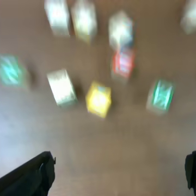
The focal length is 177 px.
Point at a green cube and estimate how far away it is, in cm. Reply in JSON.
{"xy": [160, 95], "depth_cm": 27.8}
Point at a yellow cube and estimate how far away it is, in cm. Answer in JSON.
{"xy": [98, 99], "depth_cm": 26.6}
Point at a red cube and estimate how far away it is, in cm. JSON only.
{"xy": [122, 62], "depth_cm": 28.4}
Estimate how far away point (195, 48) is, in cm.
34.1
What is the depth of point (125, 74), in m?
0.291
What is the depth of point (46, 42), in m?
0.311
